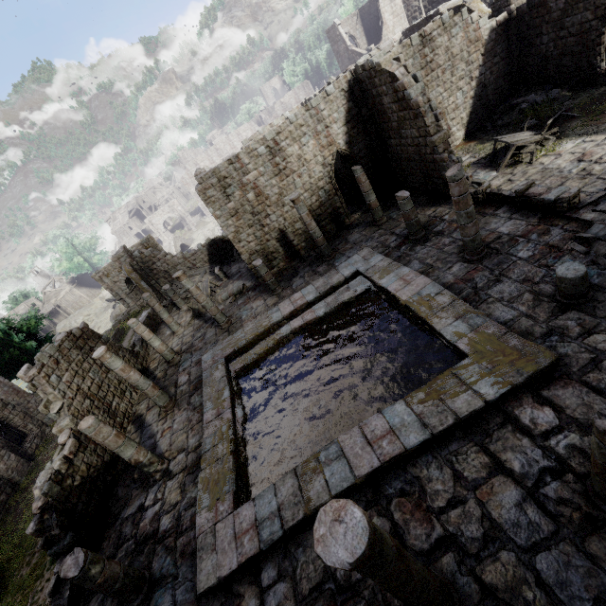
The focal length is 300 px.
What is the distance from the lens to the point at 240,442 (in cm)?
1052

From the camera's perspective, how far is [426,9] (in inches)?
978

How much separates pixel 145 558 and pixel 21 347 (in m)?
28.7

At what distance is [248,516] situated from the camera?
25.4 feet

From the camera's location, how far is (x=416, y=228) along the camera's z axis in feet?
44.3

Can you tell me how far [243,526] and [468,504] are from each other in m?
5.27

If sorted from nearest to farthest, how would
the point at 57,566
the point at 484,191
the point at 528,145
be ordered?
the point at 57,566 → the point at 484,191 → the point at 528,145

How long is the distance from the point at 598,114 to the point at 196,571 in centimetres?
2280

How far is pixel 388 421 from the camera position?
7.59m

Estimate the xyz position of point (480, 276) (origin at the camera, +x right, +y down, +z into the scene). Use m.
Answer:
(5.90, -0.87, 10.07)

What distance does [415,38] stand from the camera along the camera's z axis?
16.1 metres

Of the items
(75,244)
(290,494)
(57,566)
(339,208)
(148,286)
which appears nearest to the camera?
(290,494)

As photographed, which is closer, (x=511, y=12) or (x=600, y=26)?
(x=600, y=26)

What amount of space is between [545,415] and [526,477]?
1401mm

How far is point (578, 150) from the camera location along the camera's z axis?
1261cm

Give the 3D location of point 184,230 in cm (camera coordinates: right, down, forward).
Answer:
(-2525, -1539, 6438)

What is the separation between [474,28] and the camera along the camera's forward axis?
16.7m

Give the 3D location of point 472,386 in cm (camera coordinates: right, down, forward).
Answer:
(401, 199, 719)

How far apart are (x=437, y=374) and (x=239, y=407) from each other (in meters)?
7.59

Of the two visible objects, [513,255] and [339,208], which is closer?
[513,255]

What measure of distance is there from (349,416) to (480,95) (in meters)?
20.8

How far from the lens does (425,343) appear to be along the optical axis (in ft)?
31.5

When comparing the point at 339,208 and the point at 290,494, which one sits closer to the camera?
the point at 290,494
